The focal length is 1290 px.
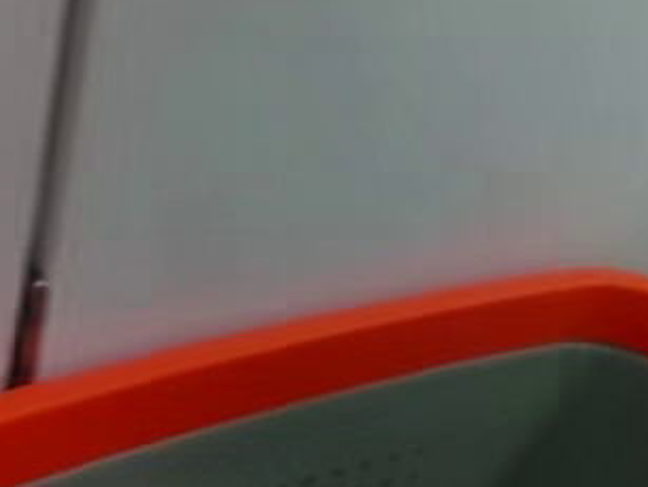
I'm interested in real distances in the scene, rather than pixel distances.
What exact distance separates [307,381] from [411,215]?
0.175ft

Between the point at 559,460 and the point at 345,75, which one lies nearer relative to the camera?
the point at 345,75

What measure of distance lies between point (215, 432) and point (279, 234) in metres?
0.055

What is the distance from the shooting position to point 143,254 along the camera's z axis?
30.9 centimetres

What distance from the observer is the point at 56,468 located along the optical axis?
0.317 m

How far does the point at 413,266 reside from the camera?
37.3cm

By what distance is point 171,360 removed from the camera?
327mm

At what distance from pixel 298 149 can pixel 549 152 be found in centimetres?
9.5

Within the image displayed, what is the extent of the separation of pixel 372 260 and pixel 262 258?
0.040 metres

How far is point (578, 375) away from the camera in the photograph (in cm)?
41.5

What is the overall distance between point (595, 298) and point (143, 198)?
16.5 centimetres

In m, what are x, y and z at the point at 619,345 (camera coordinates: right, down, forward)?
(0.094, 0.033, 0.411)

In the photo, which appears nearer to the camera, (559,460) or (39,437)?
(39,437)

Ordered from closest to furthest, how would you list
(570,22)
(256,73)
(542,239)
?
1. (256,73)
2. (570,22)
3. (542,239)

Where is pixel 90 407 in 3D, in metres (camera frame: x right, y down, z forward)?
(-0.054, 0.038, 0.313)

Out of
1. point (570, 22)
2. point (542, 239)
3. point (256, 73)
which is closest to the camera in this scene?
point (256, 73)

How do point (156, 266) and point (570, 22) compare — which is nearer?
point (156, 266)

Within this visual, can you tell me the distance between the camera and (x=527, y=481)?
43.3 centimetres

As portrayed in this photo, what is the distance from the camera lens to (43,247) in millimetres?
294

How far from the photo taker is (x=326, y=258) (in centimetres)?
34.8

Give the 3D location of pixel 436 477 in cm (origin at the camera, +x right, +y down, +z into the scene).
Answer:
(3.5, 7.3, 41.1)

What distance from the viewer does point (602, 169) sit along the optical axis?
1.313ft

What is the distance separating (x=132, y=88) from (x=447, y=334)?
137 millimetres
